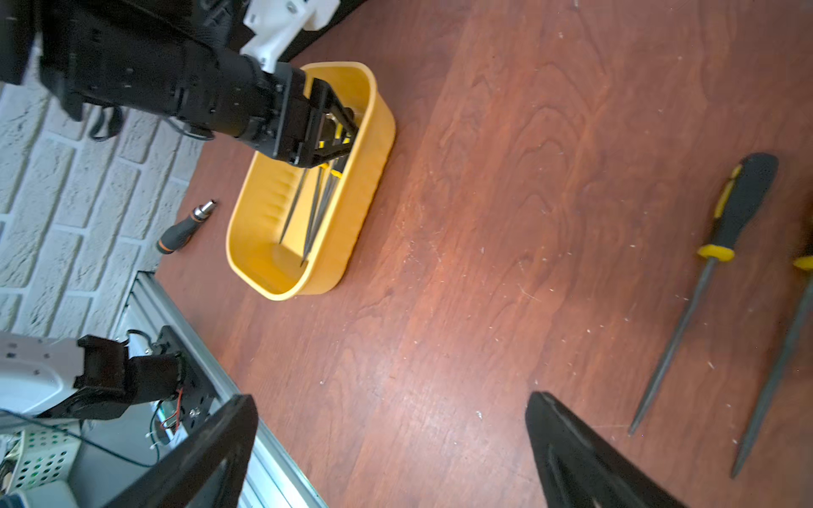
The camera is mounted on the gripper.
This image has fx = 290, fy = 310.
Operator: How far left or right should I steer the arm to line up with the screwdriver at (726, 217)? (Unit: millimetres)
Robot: right 194 mm
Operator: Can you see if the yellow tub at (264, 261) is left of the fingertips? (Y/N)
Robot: Y
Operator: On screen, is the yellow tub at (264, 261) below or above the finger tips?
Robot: above
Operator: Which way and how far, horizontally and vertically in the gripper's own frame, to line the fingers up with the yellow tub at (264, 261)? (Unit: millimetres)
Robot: left 171 mm / down 91 mm
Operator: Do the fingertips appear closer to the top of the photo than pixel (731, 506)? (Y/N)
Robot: Y
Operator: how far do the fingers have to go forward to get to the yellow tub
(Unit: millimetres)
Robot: 262 mm
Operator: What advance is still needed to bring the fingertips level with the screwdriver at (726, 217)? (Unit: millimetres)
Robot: 95 mm
